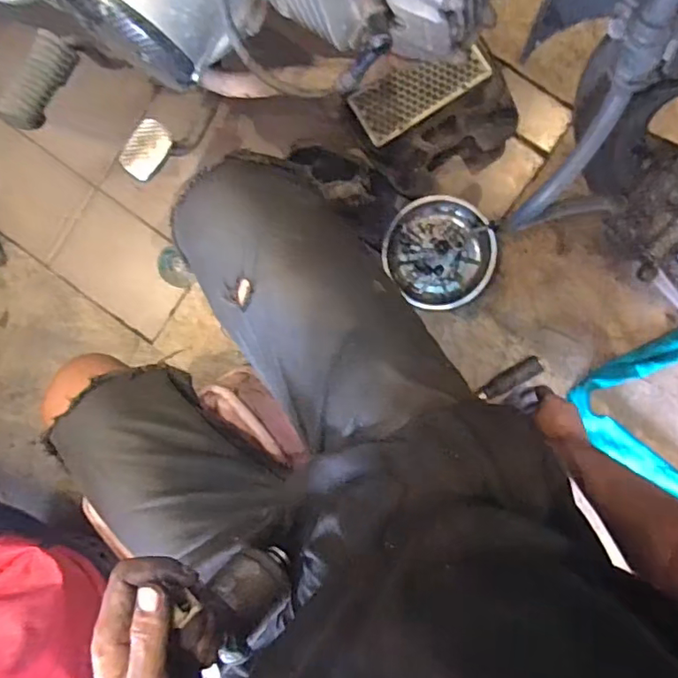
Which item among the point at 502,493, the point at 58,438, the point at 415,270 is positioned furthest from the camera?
the point at 415,270

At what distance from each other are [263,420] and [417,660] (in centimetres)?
46.8

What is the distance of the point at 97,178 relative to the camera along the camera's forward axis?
2.878 ft

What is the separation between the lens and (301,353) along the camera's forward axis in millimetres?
448

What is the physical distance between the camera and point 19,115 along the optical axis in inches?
21.03

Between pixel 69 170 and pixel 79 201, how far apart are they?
0.166 ft

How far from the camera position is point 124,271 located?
0.851m

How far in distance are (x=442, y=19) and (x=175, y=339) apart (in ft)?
1.926

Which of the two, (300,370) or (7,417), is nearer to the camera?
(300,370)

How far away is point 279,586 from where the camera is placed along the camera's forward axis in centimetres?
44.4

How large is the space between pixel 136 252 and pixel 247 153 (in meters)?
0.434

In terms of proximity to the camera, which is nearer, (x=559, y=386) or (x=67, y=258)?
(x=559, y=386)

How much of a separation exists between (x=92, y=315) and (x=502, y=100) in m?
0.676

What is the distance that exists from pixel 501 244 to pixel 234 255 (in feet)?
1.473

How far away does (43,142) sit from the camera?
34.83 inches

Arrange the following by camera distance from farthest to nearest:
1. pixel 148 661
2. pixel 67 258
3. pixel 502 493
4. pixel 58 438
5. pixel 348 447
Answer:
pixel 67 258 → pixel 58 438 → pixel 348 447 → pixel 502 493 → pixel 148 661

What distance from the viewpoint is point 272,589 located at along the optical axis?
0.437 m

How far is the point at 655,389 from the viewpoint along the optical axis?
73.5 centimetres

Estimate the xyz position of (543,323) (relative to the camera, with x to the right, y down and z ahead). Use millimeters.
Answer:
(291, -18, 766)

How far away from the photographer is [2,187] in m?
0.877

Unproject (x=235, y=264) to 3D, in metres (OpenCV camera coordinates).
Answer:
(-0.085, -0.059, 0.455)

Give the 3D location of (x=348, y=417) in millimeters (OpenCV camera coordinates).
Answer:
(8, 68, 445)

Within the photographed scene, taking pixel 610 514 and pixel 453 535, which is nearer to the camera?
pixel 453 535
